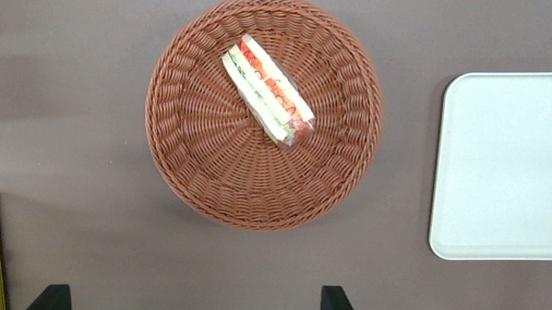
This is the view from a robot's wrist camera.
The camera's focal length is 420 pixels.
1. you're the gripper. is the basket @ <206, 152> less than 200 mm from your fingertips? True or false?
false
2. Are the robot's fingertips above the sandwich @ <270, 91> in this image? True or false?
false
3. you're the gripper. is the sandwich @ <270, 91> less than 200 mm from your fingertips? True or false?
false
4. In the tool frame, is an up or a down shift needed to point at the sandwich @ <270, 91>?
up
